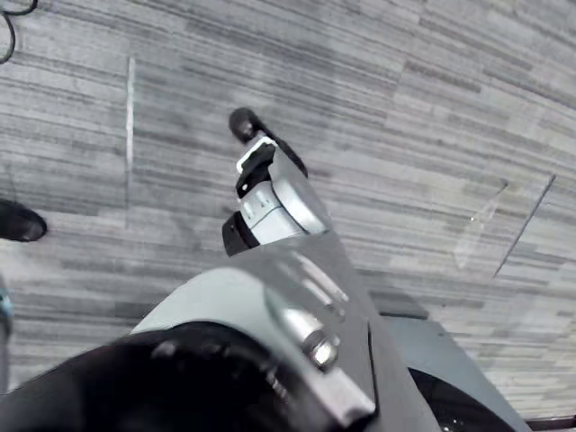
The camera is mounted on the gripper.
Operator: Say the depth of the spot at pixel <245, 321>.
Robot: about 4.0 in
Operator: Please report the distance between the lens and the spot at pixel <373, 67>.
Robot: about 22.8 in
Operator: Next, the distance between the spot at pixel <373, 67> and the spot at pixel <338, 186>.
Robot: about 10.3 in
Operator: If I'm looking through this camera, how far away is the spot at pixel <291, 56>?
Robot: about 21.4 in
